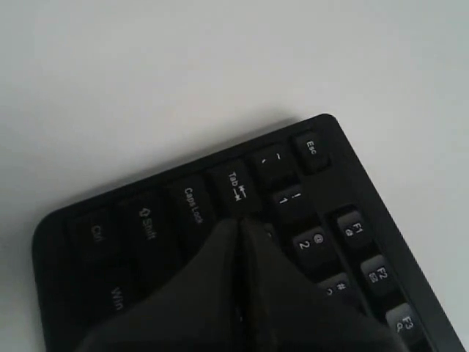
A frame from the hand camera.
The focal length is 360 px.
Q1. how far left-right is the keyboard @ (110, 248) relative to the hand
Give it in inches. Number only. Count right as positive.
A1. -1.9

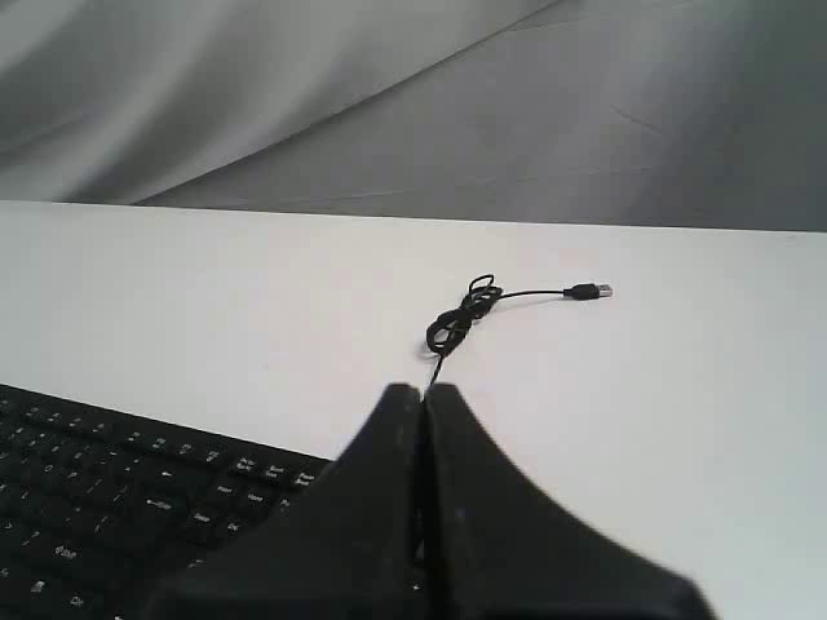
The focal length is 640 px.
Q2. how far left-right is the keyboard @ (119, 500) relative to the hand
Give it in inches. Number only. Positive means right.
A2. -6.2

